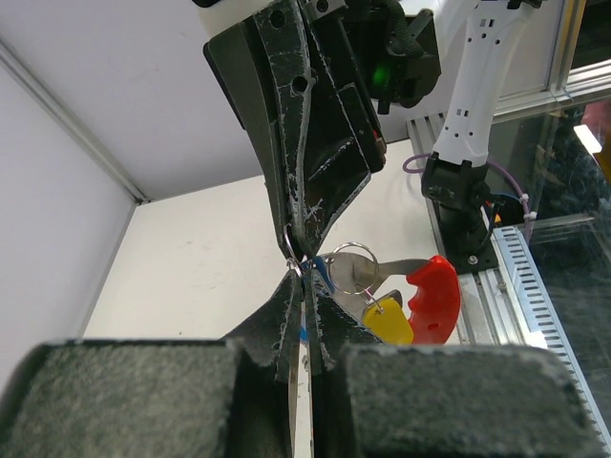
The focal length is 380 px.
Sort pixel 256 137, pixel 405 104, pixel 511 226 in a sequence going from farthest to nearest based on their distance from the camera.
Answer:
pixel 511 226, pixel 405 104, pixel 256 137

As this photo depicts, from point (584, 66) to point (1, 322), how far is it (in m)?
1.207

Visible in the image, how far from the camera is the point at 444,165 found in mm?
526

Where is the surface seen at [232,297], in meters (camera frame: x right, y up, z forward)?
(-0.134, -0.118, 0.686)

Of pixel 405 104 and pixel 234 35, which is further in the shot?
pixel 405 104

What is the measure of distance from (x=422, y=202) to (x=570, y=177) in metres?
0.239

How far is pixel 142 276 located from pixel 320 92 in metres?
0.726

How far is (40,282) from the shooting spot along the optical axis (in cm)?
71.9

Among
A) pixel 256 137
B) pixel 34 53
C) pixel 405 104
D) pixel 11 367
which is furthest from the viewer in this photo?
pixel 34 53

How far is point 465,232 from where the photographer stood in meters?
0.590

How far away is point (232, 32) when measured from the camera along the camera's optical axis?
0.603ft

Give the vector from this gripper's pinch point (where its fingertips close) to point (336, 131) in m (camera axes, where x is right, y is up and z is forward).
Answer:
(0.016, 0.073, 0.052)

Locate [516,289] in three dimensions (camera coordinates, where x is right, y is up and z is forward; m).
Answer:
(0.300, -0.081, 0.531)

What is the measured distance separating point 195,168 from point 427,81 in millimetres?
736

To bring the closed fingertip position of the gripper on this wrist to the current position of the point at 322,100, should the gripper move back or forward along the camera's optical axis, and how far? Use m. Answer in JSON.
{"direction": "forward", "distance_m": 0.046}

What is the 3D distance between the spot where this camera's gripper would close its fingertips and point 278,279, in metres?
0.534

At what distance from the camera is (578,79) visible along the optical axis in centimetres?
73.9

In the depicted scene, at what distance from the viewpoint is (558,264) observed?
53.2 cm

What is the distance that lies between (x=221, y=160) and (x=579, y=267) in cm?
74.5

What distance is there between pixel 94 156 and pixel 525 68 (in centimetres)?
96.7

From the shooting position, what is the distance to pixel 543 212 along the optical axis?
590 millimetres

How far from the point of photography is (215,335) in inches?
25.44

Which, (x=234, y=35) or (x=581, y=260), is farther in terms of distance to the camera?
(x=581, y=260)

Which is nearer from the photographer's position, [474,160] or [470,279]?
[474,160]

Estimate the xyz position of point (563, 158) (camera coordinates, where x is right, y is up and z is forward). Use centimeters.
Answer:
(44.7, 12.8, 64.1)

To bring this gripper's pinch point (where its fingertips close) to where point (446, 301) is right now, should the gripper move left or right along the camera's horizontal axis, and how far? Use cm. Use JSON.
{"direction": "right", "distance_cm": 7.5}

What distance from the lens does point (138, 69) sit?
73.7 cm
